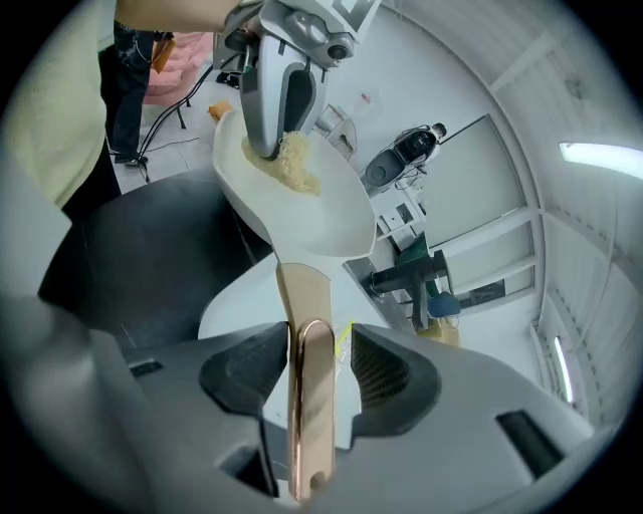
- pixel (319, 109) observed depth (cm): 13
- distance from camera to pixel (426, 251) (cm): 201
- pixel (459, 290) depth (cm): 251
- distance between pixel (426, 251) and pixel (409, 248) (cm): 52
- camera range to pixel (211, 211) (cm): 19
- pixel (317, 130) depth (cm): 195
